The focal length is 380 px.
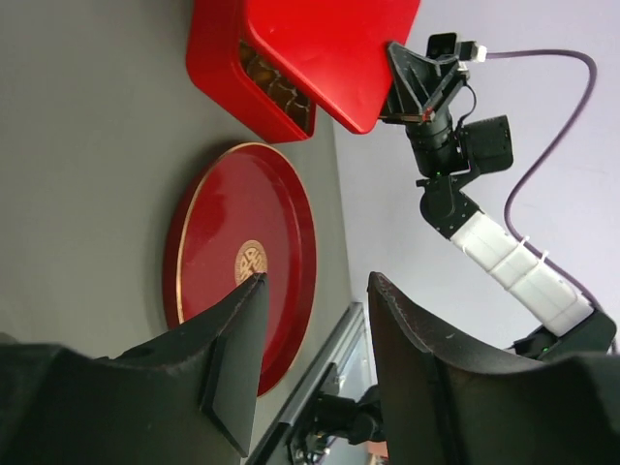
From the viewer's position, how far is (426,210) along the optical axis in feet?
1.64

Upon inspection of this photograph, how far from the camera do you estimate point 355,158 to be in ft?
2.61

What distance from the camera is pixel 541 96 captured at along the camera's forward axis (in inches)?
25.35

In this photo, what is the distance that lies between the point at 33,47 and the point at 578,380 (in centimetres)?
32.1

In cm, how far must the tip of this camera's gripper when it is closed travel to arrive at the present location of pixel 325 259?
55.9

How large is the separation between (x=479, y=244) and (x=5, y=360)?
51.2 centimetres

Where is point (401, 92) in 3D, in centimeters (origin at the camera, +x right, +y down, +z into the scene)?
(9.4, -15.3, 40.9)

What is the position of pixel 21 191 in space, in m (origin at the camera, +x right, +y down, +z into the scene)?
(-0.184, -0.026, 0.235)

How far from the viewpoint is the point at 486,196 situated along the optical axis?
0.72 m

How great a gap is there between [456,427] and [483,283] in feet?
2.58

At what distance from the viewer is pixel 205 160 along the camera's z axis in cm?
39.6

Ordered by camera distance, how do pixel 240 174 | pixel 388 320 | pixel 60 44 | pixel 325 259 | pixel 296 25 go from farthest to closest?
1. pixel 325 259
2. pixel 240 174
3. pixel 296 25
4. pixel 60 44
5. pixel 388 320

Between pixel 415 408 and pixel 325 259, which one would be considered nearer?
pixel 415 408

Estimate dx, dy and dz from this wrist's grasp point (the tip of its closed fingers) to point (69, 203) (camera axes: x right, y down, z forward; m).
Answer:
(-0.173, -0.040, 0.114)

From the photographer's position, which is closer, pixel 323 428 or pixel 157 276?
pixel 157 276

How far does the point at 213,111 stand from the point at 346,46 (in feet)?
0.52

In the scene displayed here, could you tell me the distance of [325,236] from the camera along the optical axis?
0.71 meters

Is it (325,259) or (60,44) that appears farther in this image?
(325,259)

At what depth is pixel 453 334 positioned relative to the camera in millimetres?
85

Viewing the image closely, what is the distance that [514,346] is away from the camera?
0.51 m

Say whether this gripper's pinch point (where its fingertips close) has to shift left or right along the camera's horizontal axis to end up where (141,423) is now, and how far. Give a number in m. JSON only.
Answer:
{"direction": "left", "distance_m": 0.025}

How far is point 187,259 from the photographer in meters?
0.36

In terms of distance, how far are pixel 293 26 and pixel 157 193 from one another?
0.18 meters

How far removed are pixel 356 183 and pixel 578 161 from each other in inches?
15.96

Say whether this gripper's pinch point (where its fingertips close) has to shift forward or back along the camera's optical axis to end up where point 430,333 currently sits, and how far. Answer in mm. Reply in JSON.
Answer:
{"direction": "back", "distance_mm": 64}

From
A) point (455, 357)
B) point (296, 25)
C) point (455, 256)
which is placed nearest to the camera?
point (455, 357)

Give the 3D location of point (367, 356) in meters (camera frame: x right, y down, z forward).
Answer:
(0.130, 0.307, 0.935)
